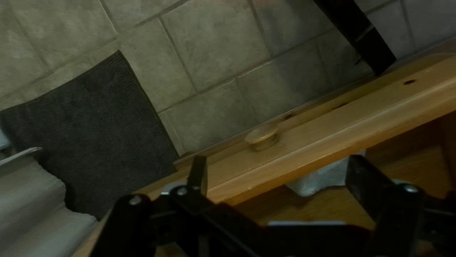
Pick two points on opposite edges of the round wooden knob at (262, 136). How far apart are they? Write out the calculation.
Physical size ≈ 3.6 cm
Edge pixels: (248, 143), (276, 131)
Size in pixels = √((276 − 248)² + (143 − 131)²) = 30 px
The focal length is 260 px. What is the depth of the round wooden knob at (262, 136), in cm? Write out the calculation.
Distance from the camera = focal length × physical size / size in pixels = 260 × 3.6 / 30 = 31.2 cm
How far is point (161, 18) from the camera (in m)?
0.976
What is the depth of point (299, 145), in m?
0.279
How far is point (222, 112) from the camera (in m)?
1.061
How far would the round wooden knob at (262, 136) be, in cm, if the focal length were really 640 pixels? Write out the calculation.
Distance from the camera = focal length × physical size / size in pixels = 640 × 3.6 / 30 = 76.8 cm
